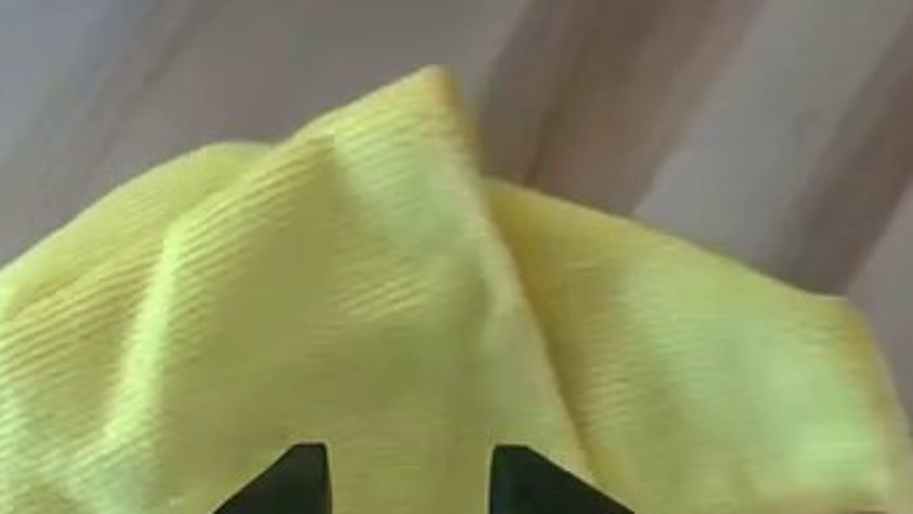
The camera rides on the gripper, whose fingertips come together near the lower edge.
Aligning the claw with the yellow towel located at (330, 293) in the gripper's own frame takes 1.2 cm to the left and 1.1 cm up.
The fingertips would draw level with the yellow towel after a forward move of 5.0 cm.
